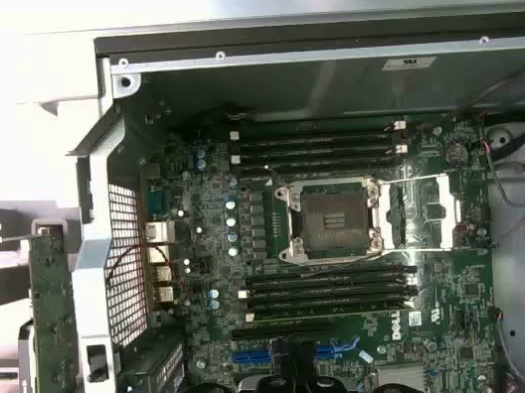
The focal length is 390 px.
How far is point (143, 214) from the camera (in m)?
0.321
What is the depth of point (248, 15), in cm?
19.8
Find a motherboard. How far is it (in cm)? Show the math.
Pixel: (333, 233)
Edge pixels: (152, 275), (490, 261)
Span in pixels = sqrt((490 - 152)^2 + (275 - 261)^2) = 338 px
Physical span ≈ 30.3 cm
Distance from the camera = focal length * physical span / span in pixels = 390 * 30.3 / 338 = 35.0 cm
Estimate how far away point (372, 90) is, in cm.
28.5
